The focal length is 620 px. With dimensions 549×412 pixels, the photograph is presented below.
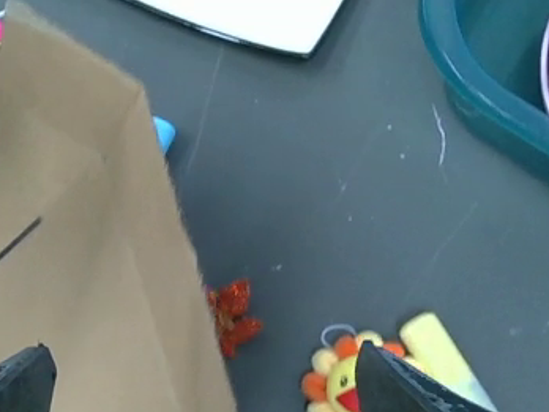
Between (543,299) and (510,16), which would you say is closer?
(543,299)

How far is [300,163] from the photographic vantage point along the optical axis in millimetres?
403

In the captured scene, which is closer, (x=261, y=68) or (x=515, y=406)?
(x=515, y=406)

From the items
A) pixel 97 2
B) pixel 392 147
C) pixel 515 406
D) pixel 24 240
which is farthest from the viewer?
pixel 97 2

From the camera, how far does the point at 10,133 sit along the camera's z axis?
0.293 meters

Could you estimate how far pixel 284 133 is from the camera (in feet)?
1.344

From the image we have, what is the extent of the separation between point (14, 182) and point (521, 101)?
25.5 centimetres

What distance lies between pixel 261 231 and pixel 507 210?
151 mm

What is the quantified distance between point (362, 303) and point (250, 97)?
15.4 cm

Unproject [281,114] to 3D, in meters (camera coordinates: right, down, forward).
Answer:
(0.004, -0.059, 0.414)

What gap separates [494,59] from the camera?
417 mm

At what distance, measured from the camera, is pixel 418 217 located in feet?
1.284

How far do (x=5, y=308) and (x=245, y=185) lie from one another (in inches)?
6.43

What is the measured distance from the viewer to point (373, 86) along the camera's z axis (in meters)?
0.420

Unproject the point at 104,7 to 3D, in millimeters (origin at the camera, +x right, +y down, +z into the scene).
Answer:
(-120, -139, 441)

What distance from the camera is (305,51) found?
0.396 meters

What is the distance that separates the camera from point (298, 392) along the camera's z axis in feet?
1.171

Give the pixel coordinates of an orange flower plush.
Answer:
(346, 387)
